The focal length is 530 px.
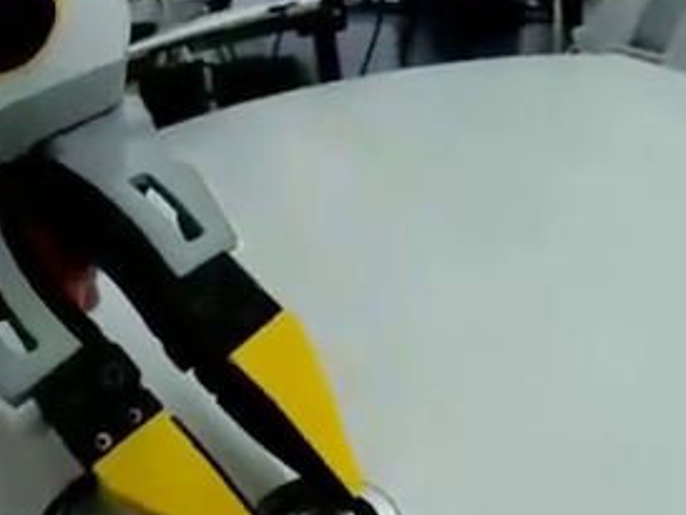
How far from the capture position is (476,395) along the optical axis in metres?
0.18

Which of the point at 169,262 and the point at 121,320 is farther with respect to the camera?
the point at 121,320

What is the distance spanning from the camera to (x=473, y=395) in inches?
7.08

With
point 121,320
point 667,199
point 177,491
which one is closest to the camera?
point 177,491

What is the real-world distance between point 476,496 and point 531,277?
0.13 meters

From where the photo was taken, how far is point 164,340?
14.0 centimetres

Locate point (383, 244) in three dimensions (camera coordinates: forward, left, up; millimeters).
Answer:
(278, -21, 7)

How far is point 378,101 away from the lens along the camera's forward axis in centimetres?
56.1

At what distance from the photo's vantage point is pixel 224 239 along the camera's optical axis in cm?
13.8

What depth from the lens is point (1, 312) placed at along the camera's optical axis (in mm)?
108

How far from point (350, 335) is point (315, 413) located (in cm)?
9.1

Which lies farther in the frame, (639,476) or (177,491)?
(639,476)

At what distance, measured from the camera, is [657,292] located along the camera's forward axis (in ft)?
0.74

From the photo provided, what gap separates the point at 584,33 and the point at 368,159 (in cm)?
223.8

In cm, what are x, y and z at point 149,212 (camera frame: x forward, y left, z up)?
(13.4, 5.1, 1.3)

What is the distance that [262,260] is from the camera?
27.6 cm

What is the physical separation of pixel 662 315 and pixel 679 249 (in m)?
0.07

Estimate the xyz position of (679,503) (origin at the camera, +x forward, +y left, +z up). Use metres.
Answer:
(0.129, -0.106, -0.072)

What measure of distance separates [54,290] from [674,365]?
218 millimetres

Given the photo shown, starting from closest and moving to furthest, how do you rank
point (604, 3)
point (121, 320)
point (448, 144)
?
point (121, 320), point (448, 144), point (604, 3)

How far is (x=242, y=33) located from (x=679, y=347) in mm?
618

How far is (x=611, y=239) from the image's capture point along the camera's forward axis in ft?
0.89

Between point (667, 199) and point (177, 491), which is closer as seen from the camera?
point (177, 491)
